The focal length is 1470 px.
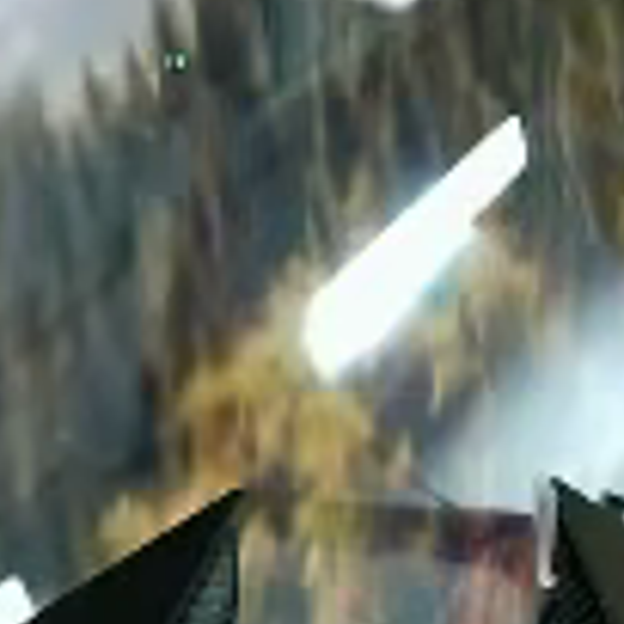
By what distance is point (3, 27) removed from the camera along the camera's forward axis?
0.241 meters

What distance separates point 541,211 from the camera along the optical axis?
0.399 metres

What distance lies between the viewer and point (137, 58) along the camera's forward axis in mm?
264

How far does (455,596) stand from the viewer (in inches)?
15.78

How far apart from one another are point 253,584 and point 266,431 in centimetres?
3.5

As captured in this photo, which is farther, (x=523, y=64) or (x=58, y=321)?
(x=523, y=64)

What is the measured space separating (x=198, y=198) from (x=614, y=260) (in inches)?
7.77

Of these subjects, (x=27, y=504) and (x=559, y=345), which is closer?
(x=27, y=504)

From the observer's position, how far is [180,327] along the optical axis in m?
0.287

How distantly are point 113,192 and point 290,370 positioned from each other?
0.070 meters

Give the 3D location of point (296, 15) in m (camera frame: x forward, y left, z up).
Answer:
(0.298, 0.003, 0.060)

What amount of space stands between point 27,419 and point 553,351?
202 millimetres

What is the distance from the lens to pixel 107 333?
271 mm

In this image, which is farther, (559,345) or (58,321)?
(559,345)

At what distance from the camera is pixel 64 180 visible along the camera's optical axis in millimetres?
255

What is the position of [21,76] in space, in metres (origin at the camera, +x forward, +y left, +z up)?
(0.245, 0.048, 0.039)

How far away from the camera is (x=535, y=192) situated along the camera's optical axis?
15.53 inches

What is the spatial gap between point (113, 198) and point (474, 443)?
0.524 feet

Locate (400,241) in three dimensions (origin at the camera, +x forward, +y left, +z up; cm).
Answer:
(34.4, -2.1, 1.6)

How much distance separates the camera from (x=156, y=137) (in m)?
0.271

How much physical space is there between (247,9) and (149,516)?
0.101 meters
